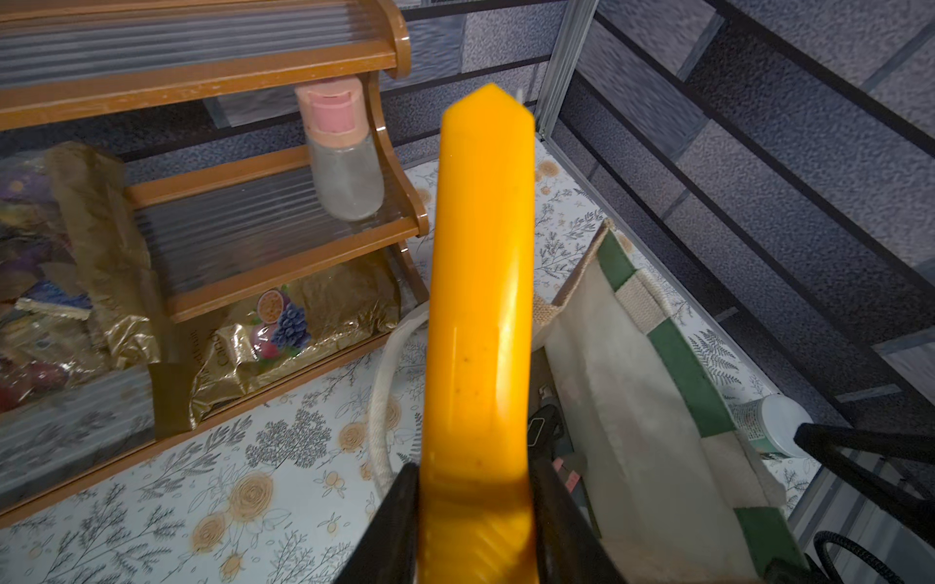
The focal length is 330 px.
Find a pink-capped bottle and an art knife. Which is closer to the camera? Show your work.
Pink-capped bottle: pixel (344, 155), depth ≈ 26.9 cm
Art knife: pixel (480, 303), depth ≈ 8.0 cm
Depths: 8.0 < 26.9
Closer to the camera: art knife
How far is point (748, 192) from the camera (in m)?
0.481
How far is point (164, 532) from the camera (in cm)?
31.4
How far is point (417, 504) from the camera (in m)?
0.079
